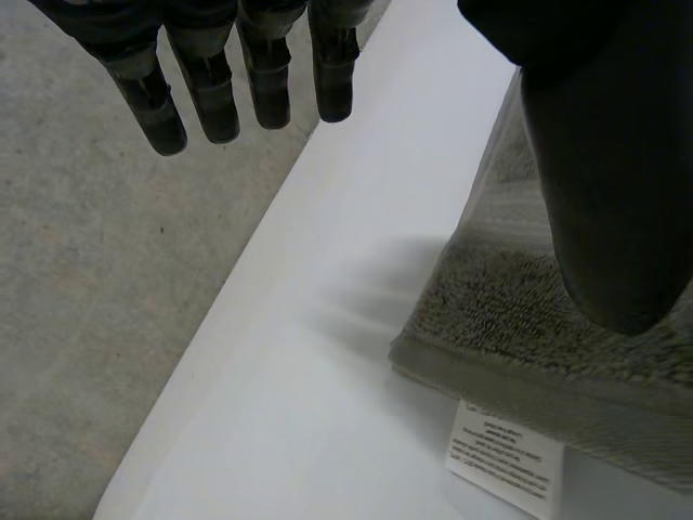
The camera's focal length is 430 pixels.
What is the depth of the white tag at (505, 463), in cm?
14.7
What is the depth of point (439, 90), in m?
0.359
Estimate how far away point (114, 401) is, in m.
0.511
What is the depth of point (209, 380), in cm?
41.2
